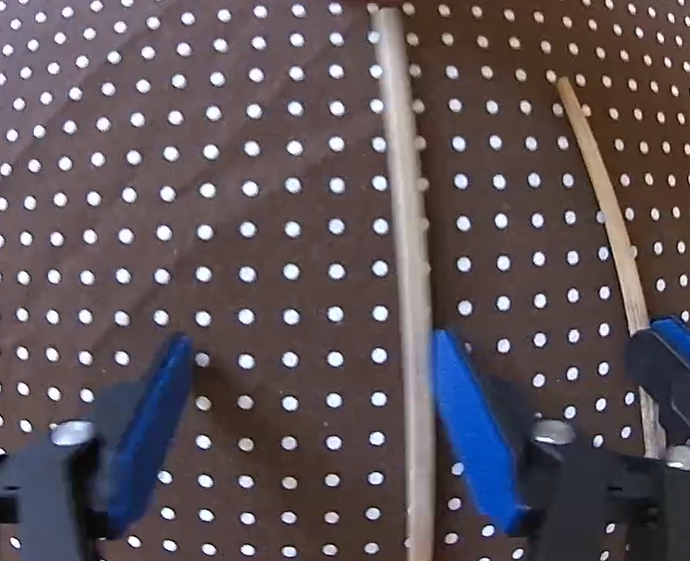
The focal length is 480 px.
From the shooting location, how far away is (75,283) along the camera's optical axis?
5.16 inches

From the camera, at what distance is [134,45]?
0.135m

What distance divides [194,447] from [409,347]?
0.070 m

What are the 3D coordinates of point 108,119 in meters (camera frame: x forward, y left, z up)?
(0.133, 0.076, 0.050)

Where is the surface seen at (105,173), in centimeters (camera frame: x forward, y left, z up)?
(13.3, 7.5, 3.2)

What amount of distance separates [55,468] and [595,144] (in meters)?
0.174

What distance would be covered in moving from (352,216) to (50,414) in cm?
11.6

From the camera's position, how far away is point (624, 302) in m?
0.142

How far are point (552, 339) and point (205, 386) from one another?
0.106 m

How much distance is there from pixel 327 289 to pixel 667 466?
0.101 meters

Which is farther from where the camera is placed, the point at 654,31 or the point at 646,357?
the point at 654,31

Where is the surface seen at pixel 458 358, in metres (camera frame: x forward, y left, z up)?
(0.115, -0.028, -0.020)

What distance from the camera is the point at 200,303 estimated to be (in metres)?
0.133

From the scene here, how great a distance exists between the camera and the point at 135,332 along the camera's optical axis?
13.2 cm

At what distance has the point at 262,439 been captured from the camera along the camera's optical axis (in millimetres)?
133

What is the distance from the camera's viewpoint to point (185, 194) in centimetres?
13.4

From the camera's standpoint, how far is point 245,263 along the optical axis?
0.135 m

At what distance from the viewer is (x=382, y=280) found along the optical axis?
0.451ft

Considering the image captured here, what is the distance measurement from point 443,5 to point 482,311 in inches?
4.10
